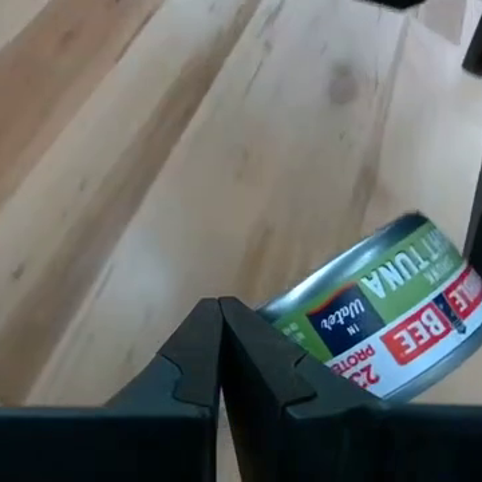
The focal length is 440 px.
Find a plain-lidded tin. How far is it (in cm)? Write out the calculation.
Pixel: (392, 312)
Edges: (343, 253), (431, 384)
Apparent size = sqrt((431 - 343)**2 + (384 - 253)**2) = 158 px
True size ~ 3.7 cm
Distance = focal length * true size / apparent size = 440 * 3.7 / 158 = 10.3 cm
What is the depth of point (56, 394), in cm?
14.8
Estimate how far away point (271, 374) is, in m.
0.067
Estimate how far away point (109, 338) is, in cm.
16.0
